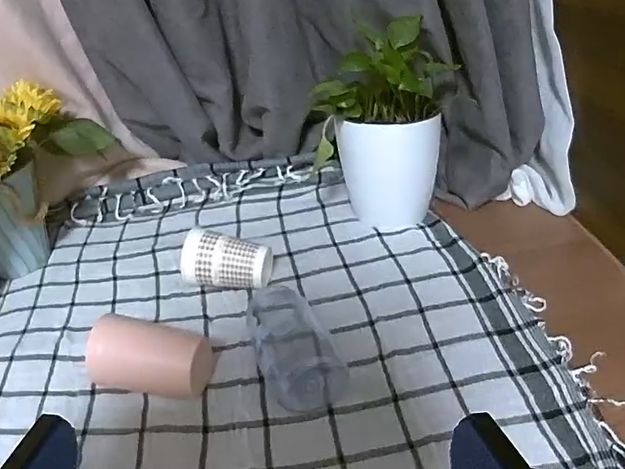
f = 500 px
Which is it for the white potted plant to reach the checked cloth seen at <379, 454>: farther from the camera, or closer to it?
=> closer
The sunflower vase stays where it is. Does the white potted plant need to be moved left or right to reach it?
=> left
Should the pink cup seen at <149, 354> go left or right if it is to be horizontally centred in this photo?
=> right
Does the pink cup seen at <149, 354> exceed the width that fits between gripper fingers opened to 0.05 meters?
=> Yes
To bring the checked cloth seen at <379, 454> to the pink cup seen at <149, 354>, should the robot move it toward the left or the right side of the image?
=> left
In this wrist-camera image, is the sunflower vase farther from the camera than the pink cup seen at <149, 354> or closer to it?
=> farther
